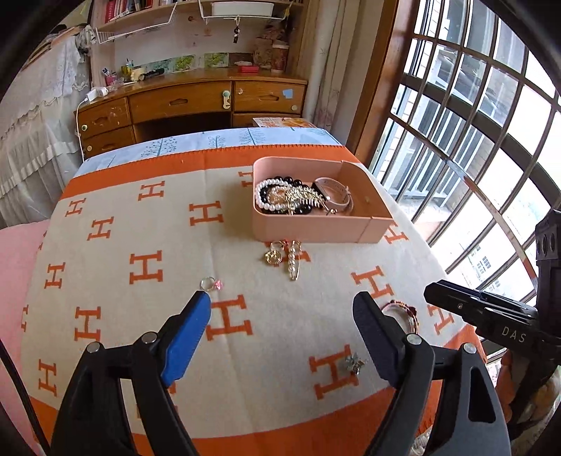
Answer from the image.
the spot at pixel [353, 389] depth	16.3 cm
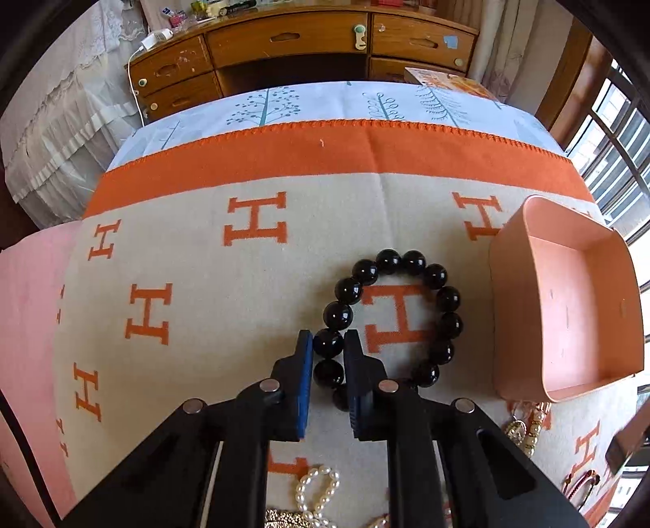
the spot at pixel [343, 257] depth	15.6 cm
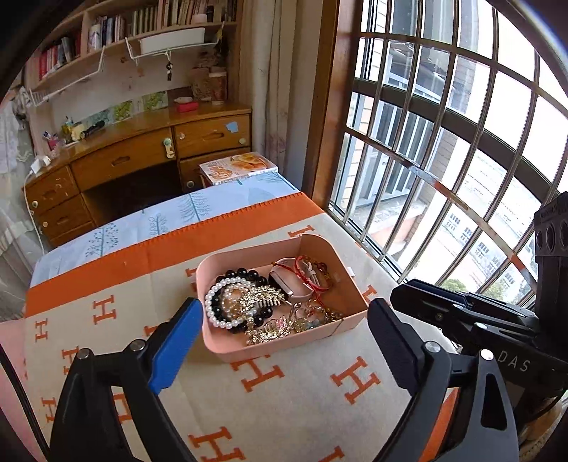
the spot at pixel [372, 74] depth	57.6 cm
